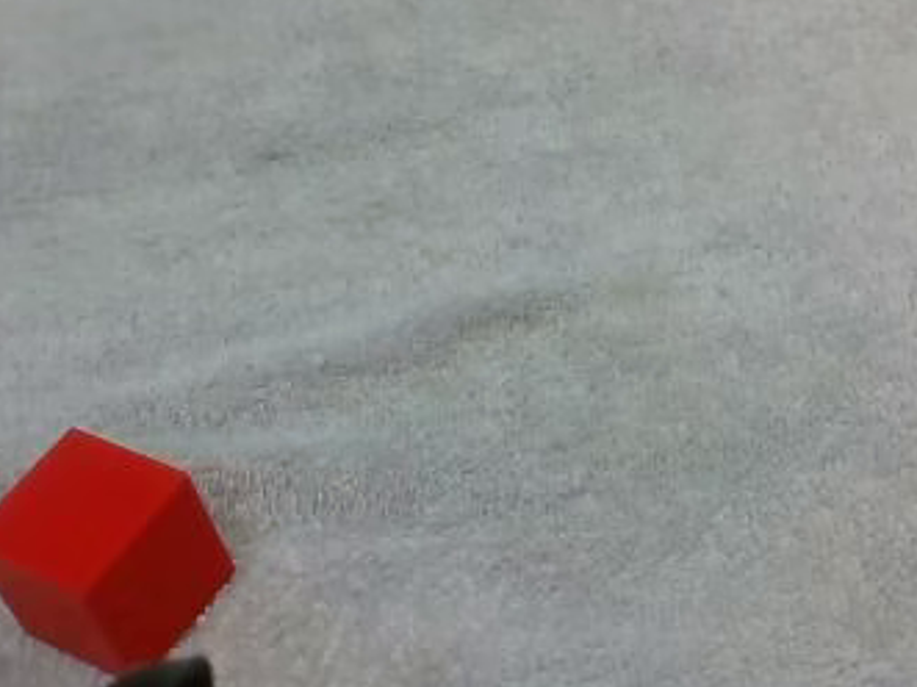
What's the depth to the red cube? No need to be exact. 38cm
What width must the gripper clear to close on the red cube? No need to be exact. 5cm
